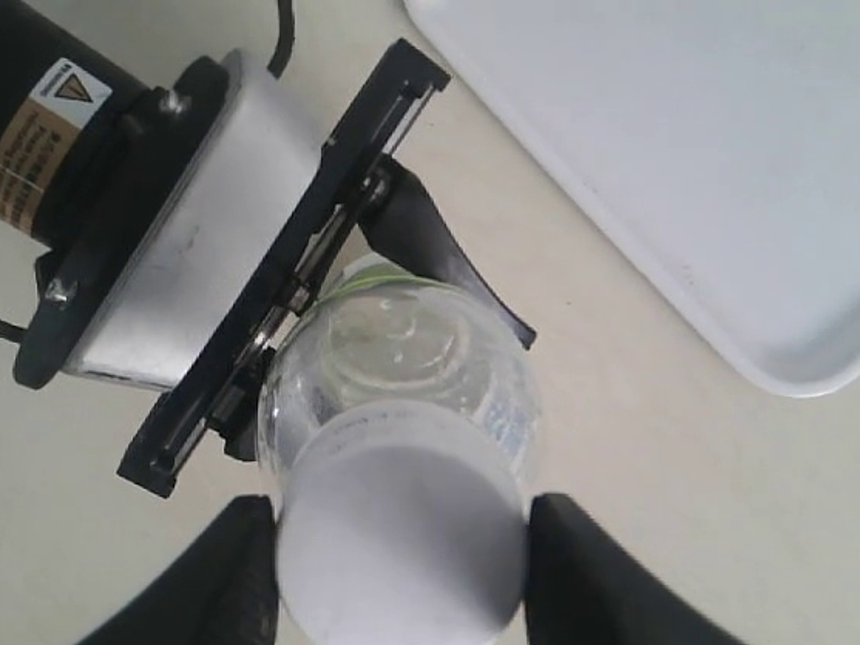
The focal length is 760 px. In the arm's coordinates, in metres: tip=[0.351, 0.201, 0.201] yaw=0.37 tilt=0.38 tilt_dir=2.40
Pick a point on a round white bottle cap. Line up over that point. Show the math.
Round white bottle cap: at (400, 563)
Going straight down, the gripper lands at: (404, 551)
Offset right in the picture ≈ 0.000 m
Offset up in the picture ≈ 0.001 m
Picture right, in the arm's axes = (cos(yaw), sin(yaw)) = (cos(0.37), sin(0.37)) = (0.932, 0.362)
Picture up, in the arm's axes = (-sin(yaw), cos(yaw)) = (-0.362, 0.932)
Move = offset right · picture right + offset up · picture up = 0.000 · (0.932, 0.362) + 0.001 · (-0.362, 0.932) = (0.000, 0.001) m
Goal = tip + move = (0.351, 0.201) + (0.000, 0.001) = (0.351, 0.202) m
Distance to move = √(0.000² + 0.001²) = 0.001 m
Already lined up (within 0.02 m)? 0.001 < 0.02, so yes
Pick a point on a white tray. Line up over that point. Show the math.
White tray: at (706, 172)
Going straight down, the gripper lands at: (404, 551)
Offset right in the picture ≈ 0.096 m
Offset up in the picture ≈ 0.103 m
Picture right, in the arm's axes = (cos(yaw), sin(yaw)) = (cos(0.37), sin(0.37)) = (0.932, 0.362)
Picture up, in the arm's axes = (-sin(yaw), cos(yaw)) = (-0.362, 0.932)
Move = offset right · picture right + offset up · picture up = 0.096 · (0.932, 0.362) + 0.103 · (-0.362, 0.932) = (0.052, 0.131) m
Goal = tip + move = (0.351, 0.201) + (0.052, 0.131) = (0.403, 0.332) m
Distance to move = √(0.052² + 0.131²) = 0.141 m
Already lined up (within 0.02 m)? 0.141 ≥ 0.02, so no
